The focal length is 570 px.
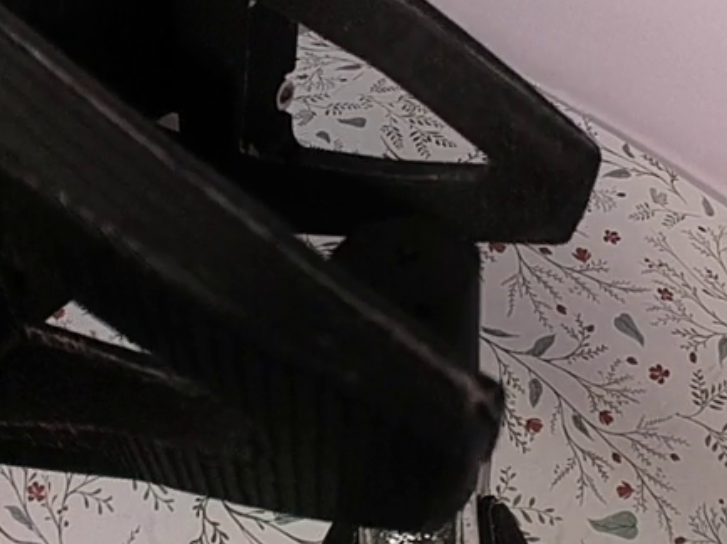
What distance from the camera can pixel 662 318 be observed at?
0.415m

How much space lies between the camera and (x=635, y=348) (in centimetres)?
39.9

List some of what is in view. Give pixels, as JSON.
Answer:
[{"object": "black cap", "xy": [416, 278]}]

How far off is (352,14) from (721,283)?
0.483 meters

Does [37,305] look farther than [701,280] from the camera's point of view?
No

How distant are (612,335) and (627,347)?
15 millimetres

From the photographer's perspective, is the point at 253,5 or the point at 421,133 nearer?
the point at 253,5

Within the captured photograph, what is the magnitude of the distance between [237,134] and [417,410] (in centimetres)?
7.1

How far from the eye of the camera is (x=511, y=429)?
1.199ft

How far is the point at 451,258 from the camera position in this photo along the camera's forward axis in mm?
75

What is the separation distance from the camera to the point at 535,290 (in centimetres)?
44.1

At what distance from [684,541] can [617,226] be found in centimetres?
28.5

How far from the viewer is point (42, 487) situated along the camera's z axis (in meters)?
0.341

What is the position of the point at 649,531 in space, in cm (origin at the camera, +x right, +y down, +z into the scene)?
(17.9, 17.0, 30.9)

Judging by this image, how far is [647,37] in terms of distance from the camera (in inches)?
19.83

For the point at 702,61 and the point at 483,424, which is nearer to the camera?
the point at 483,424

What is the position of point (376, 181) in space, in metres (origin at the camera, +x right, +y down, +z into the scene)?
(0.002, -0.014, 0.088)

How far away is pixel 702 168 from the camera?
20.71 inches
